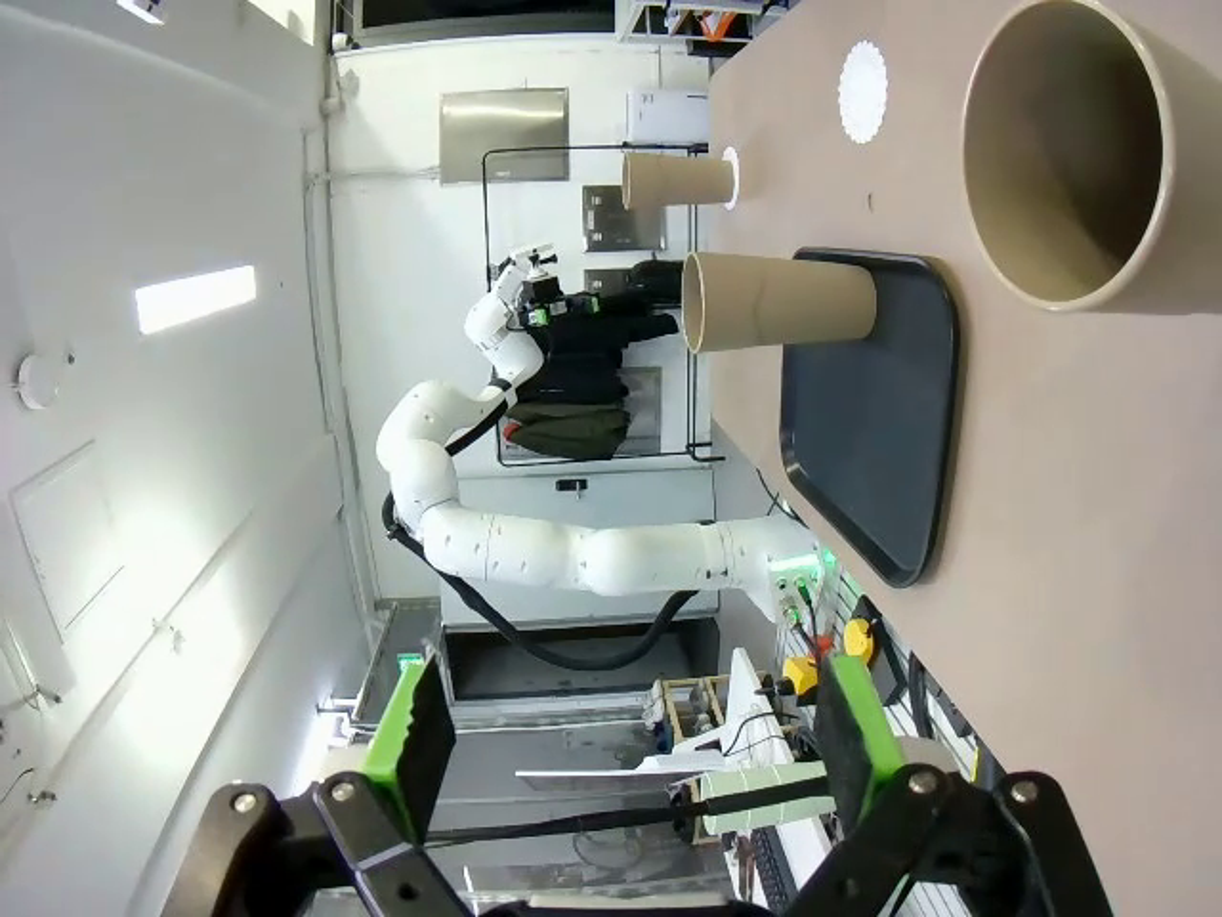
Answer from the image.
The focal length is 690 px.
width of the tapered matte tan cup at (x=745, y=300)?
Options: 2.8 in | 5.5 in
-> 2.8 in
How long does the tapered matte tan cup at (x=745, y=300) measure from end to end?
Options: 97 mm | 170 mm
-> 170 mm
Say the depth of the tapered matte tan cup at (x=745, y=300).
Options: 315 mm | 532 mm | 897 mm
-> 532 mm
